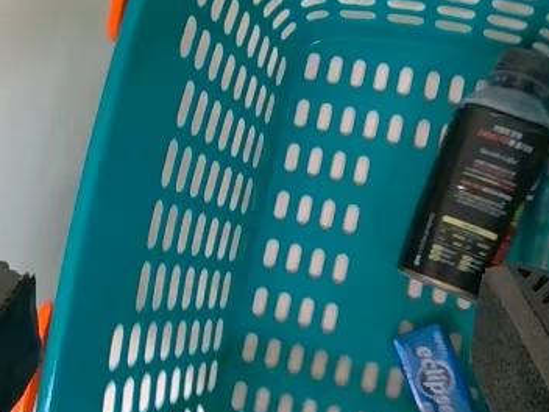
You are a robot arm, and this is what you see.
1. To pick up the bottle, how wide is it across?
About 2.4 in
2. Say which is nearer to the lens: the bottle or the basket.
The basket
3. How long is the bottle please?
About 6.5 in
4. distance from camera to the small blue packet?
About 16.3 in
